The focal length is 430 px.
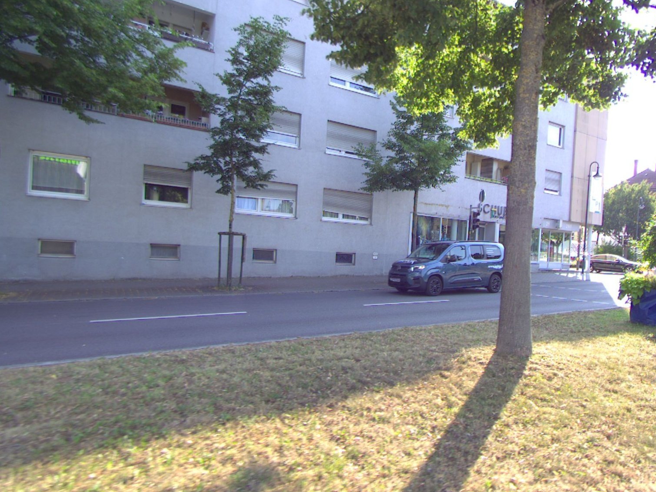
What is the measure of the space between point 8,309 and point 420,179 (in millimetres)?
14329

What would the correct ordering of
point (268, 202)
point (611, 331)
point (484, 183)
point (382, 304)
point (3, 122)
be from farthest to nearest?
point (484, 183) > point (268, 202) > point (3, 122) > point (382, 304) > point (611, 331)

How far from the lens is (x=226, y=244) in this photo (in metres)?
16.5

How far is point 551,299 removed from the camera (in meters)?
12.5

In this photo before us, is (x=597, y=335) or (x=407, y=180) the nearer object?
(x=597, y=335)

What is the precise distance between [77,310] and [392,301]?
700 cm

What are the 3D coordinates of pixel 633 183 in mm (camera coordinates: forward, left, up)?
(44502, -33519, 6617)

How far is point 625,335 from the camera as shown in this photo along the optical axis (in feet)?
21.0

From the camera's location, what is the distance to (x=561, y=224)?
1013 inches

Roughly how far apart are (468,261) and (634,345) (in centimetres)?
870

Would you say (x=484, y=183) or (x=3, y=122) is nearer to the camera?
(x=3, y=122)

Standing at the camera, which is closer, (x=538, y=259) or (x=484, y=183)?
(x=484, y=183)

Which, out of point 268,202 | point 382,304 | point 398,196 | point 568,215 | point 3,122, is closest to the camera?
point 382,304

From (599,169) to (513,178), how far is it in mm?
27258

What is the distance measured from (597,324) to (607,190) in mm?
47595

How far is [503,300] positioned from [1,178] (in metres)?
14.6

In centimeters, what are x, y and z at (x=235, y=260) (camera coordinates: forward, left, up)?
(1662, 349, -53)

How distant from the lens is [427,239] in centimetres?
2159

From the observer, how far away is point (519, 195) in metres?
4.95

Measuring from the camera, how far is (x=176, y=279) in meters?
15.1

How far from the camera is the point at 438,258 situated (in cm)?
1394

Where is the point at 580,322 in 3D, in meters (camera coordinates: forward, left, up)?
(7.44, -4.58, -1.34)

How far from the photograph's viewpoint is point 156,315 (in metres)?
8.91
